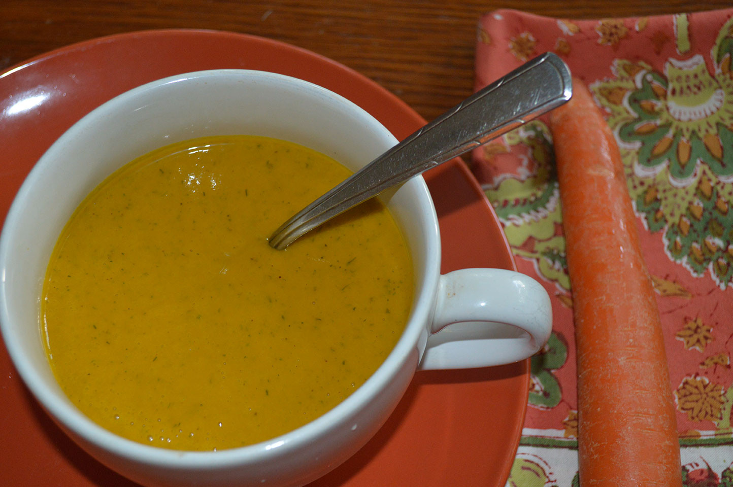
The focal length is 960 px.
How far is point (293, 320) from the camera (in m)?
0.27
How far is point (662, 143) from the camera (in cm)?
36.4
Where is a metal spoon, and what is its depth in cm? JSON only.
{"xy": [444, 140], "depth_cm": 24.6}
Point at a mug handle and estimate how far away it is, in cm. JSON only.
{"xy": [487, 320], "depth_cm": 24.8}
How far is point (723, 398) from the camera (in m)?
0.32
